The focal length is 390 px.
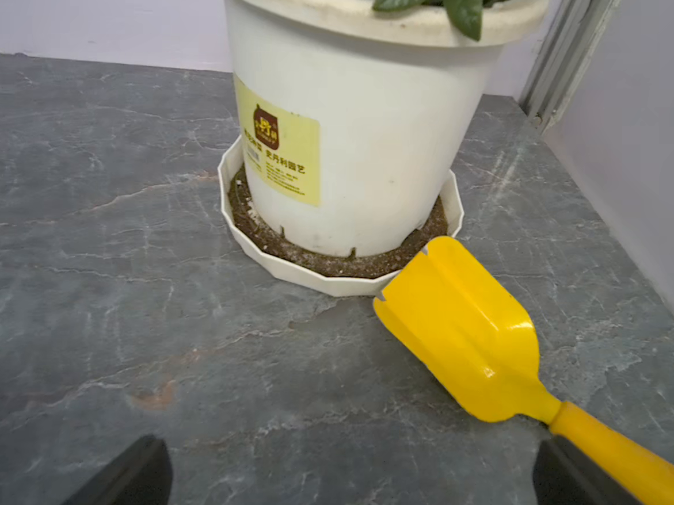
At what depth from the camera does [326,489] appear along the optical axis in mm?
164

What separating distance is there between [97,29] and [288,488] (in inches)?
15.61

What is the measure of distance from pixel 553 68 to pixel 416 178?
31.7 cm

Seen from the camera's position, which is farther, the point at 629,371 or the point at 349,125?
the point at 629,371

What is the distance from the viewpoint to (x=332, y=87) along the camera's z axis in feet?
0.508

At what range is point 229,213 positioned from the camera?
23.8cm

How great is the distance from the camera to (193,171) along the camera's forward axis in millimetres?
281

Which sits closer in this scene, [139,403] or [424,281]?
[139,403]

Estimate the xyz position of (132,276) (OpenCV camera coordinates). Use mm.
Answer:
(-113, 12, 219)

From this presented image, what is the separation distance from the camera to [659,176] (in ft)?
1.057

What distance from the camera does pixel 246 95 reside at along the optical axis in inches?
7.36

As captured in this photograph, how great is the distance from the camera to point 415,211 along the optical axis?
22.8 cm

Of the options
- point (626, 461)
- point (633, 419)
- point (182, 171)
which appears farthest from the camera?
point (182, 171)

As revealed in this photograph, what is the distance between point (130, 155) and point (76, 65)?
0.144 metres

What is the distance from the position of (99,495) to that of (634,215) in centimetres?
42.2

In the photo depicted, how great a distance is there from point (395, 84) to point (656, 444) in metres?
0.207

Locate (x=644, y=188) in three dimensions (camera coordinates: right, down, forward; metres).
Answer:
(0.275, -0.053, 0.335)

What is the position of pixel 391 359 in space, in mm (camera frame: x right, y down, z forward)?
(29, 52, 204)

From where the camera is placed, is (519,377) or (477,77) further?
(519,377)

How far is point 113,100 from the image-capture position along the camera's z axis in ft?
1.073

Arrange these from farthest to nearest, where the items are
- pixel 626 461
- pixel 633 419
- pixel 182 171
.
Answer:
pixel 182 171 > pixel 633 419 > pixel 626 461

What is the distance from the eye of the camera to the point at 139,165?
0.278 m

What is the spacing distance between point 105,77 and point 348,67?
0.995 ft
